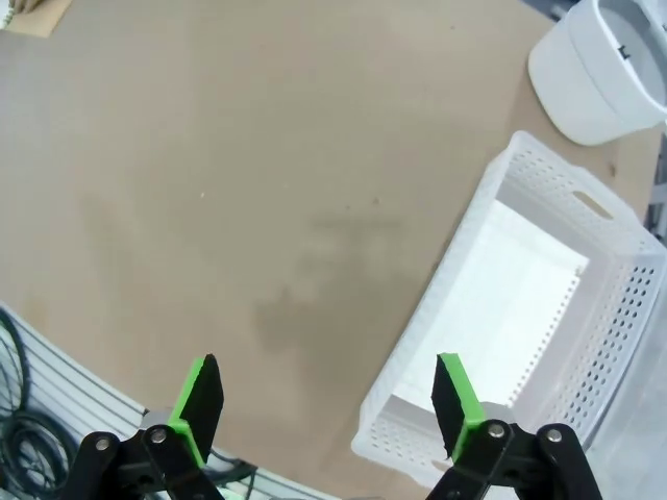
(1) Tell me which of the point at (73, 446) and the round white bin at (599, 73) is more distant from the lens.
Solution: The point at (73, 446).
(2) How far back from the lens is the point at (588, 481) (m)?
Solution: 0.066 m.
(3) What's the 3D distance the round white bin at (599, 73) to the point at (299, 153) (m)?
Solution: 0.277 m.
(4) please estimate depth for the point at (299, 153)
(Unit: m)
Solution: 0.337 m.
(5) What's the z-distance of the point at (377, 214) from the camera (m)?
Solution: 0.339 m.
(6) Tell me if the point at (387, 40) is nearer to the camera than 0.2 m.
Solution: No.
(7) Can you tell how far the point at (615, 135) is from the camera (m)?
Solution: 0.284 m.
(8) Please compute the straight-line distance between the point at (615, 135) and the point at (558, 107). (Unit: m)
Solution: 0.066 m.
